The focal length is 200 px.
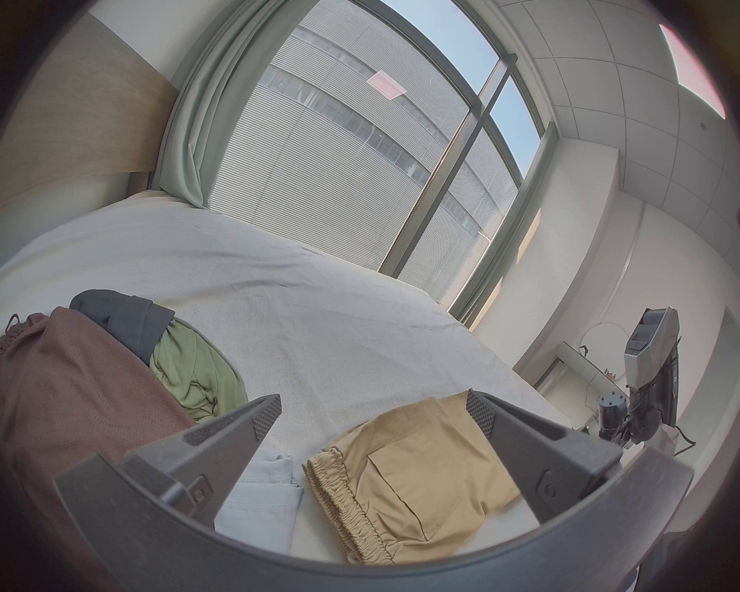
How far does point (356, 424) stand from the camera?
0.878ft

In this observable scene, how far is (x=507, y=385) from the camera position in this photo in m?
0.691

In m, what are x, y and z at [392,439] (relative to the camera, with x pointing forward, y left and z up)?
(0.245, -0.033, -0.202)

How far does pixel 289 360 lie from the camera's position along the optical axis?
0.313 meters

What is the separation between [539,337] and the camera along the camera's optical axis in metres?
1.569

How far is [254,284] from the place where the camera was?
0.449 meters

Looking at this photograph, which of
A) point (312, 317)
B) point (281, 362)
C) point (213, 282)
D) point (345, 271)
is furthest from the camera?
point (345, 271)

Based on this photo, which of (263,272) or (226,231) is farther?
(226,231)

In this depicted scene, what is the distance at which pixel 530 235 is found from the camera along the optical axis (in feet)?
5.591

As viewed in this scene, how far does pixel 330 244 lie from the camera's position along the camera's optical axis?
1304 millimetres

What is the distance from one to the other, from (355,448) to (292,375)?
15.5cm

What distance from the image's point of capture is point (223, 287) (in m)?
0.367

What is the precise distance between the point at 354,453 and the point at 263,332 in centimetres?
25.6

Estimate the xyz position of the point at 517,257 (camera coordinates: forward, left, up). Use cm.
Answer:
(179.8, -155.9, 41.5)

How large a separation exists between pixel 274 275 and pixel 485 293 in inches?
80.80

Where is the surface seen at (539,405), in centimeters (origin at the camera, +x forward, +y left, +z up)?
(65.2, -75.6, -48.6)

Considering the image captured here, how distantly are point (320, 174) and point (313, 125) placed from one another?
287 millimetres

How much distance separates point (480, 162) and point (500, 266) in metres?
1.045

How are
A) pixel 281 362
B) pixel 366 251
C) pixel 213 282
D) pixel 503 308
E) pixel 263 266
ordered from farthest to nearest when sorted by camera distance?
pixel 503 308, pixel 366 251, pixel 263 266, pixel 213 282, pixel 281 362

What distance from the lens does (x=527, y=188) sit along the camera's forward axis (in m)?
1.566

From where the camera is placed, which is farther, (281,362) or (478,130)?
(478,130)

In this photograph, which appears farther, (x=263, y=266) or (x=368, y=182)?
(x=368, y=182)

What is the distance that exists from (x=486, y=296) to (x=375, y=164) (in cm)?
168.4
